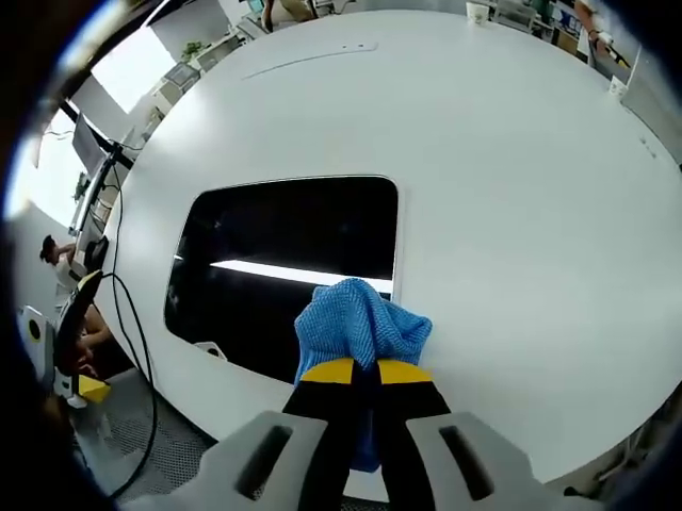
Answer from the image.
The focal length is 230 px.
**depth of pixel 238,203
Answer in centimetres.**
18.5

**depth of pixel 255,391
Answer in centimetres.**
13.2

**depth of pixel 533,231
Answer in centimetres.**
13.1

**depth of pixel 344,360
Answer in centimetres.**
9.9

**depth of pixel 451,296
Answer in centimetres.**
13.1

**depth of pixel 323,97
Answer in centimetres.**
22.4

